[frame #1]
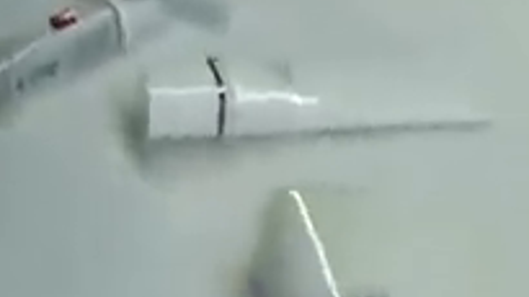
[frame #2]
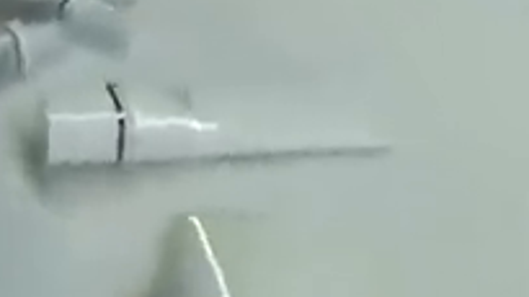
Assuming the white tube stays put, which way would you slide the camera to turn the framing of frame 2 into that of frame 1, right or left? left
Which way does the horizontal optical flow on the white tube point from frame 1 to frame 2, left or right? left
